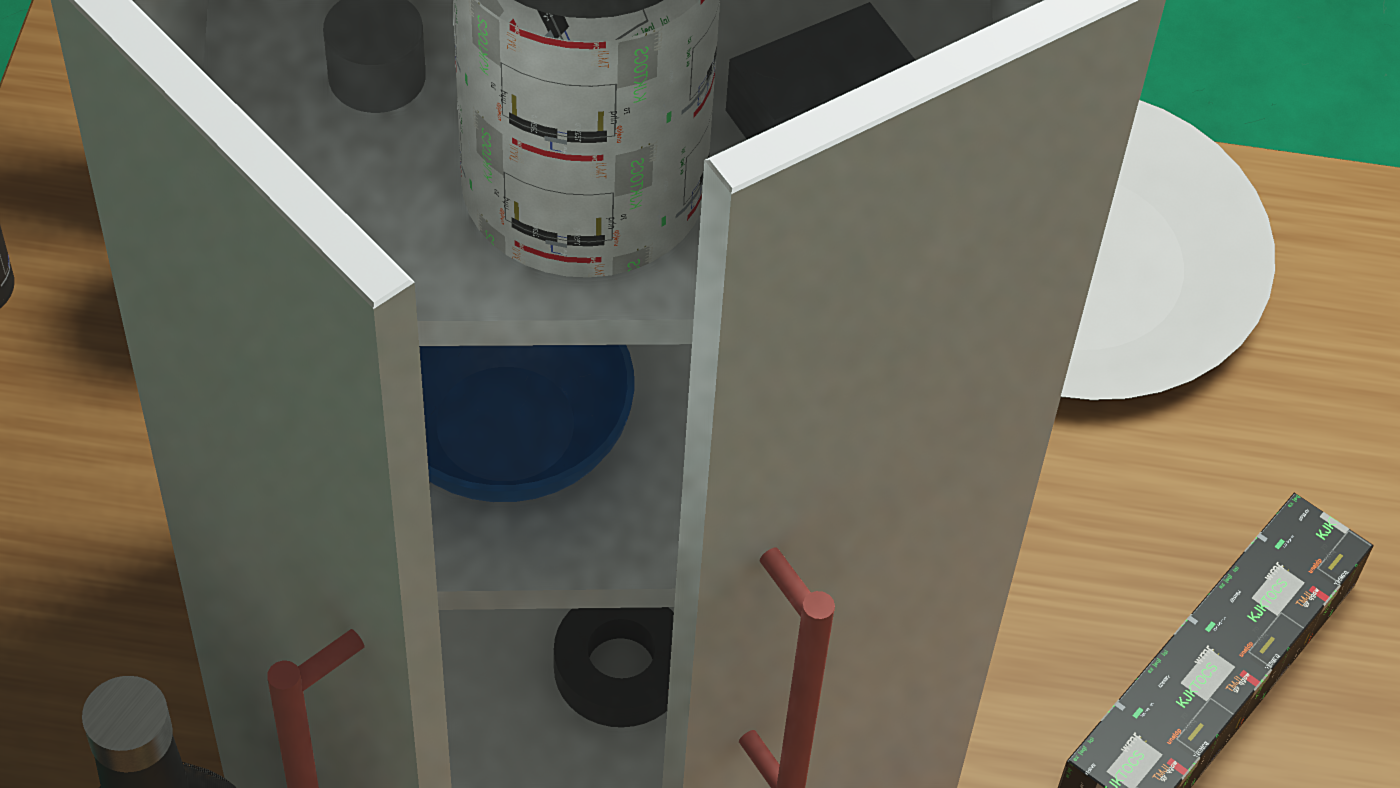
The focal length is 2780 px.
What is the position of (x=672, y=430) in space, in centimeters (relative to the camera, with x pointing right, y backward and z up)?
(-1.2, -118.6, -1.6)

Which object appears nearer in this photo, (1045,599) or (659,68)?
(659,68)

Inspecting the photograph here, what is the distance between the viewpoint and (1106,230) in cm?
151.1

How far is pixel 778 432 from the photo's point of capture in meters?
0.91

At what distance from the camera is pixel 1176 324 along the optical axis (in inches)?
58.01

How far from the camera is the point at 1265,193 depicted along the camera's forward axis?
1535 mm

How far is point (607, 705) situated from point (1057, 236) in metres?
0.47

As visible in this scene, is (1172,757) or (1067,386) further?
(1067,386)

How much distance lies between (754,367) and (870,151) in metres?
0.09

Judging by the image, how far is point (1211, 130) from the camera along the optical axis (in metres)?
2.36

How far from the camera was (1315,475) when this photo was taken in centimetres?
143.2

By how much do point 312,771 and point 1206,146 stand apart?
733mm

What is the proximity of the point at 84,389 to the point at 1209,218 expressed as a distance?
1.984 ft

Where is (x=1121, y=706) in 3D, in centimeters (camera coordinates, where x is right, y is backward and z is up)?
(19.8, -130.5, -14.7)

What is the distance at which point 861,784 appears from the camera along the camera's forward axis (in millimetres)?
1200

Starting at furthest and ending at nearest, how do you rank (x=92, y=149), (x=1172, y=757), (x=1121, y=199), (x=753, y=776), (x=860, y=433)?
(x=1121, y=199) → (x=1172, y=757) → (x=753, y=776) → (x=860, y=433) → (x=92, y=149)

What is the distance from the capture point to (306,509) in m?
0.91
